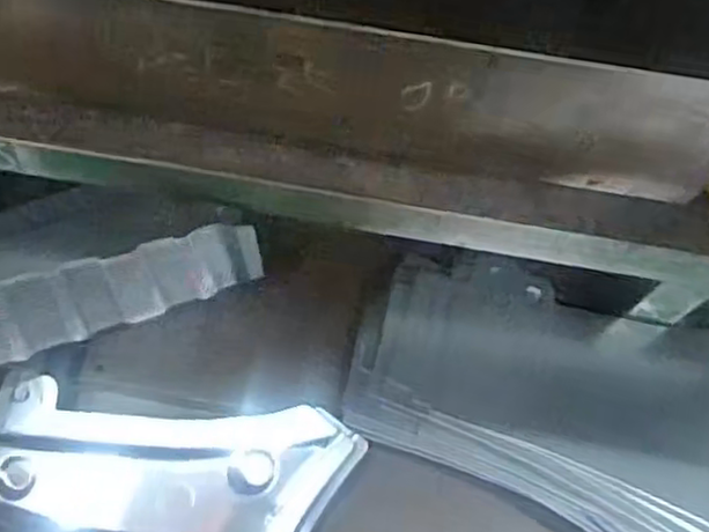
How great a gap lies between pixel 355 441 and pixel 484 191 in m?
0.21

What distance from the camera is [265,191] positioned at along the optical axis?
54.7cm

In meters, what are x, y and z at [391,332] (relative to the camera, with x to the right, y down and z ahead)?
(0.028, 0.051, 0.615)

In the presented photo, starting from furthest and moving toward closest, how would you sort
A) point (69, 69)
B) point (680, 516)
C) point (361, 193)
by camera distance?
point (680, 516) > point (361, 193) > point (69, 69)

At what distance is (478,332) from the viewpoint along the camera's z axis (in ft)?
2.08

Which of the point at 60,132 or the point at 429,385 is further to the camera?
the point at 429,385

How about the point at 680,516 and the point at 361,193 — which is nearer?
the point at 361,193

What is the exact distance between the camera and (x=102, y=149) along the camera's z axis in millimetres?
530

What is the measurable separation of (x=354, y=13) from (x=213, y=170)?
0.15 meters

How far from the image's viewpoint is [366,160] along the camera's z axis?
20.56 inches

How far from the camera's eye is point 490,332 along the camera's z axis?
2.085 feet

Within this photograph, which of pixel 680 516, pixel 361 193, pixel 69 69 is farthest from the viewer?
pixel 680 516

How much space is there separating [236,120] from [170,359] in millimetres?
232

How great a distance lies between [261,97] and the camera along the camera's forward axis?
475mm

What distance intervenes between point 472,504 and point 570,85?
1.185ft

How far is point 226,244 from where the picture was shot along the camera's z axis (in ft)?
1.83

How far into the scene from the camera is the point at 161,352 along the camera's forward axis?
634 millimetres

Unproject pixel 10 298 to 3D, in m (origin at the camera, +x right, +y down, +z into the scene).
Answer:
(-0.239, 0.023, 0.536)

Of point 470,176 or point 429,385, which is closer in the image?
point 470,176

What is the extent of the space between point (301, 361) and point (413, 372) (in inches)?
4.11

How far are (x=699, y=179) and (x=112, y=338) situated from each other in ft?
1.41

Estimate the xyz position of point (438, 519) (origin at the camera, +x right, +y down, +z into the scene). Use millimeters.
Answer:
(69, 211, 666)

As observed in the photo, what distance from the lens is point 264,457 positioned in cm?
59.5
